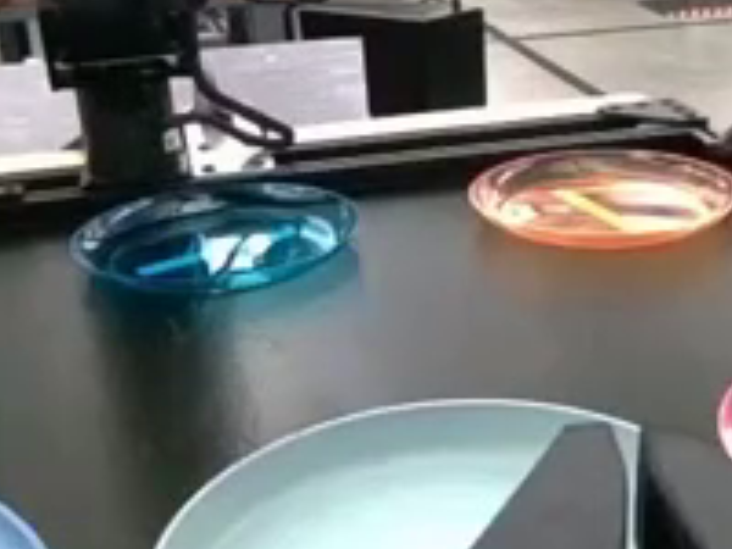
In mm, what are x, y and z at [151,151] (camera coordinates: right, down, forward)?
(-128, -74, 747)

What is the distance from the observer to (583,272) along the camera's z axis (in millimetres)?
621

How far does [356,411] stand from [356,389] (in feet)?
0.07

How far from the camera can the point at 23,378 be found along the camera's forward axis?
21.74 inches

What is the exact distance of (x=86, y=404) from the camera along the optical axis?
524mm

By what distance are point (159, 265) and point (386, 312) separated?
0.444ft

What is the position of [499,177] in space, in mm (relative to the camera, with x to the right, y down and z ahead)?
(87, -61, 752)

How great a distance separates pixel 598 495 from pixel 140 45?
26.10 inches

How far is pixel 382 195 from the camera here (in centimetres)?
76.4

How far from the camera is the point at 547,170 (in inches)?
29.80

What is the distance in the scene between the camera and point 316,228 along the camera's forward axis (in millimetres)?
682

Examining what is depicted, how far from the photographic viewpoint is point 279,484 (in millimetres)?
438

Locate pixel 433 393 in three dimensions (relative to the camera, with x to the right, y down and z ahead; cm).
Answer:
(3.0, 5.1, 50.7)

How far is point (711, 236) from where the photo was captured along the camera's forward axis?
0.66m

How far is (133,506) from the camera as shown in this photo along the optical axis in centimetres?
44.3

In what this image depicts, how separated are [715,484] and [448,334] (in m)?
0.47
